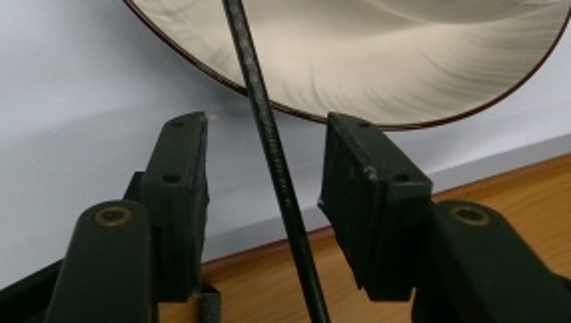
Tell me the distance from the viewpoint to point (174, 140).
about 8.7 centimeters

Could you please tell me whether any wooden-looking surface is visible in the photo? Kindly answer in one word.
Yes

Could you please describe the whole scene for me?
Two dark gripper jaws reach in from the bottom of the view, with a thin black rod running between them. Behind them is part of a cream-coloured, dark-rimmed round dish on a white surface. A brown surface with a wood-like grain shows at the lower right.

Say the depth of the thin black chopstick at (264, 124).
about 10.6 centimeters

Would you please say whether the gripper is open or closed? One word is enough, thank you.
Open

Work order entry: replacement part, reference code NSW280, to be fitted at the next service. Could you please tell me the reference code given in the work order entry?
The reference code is NSW280.

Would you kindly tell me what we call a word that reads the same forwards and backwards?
A palindrome

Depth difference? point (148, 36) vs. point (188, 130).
about 4.4 centimeters

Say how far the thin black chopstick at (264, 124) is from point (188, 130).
about 2.2 centimeters

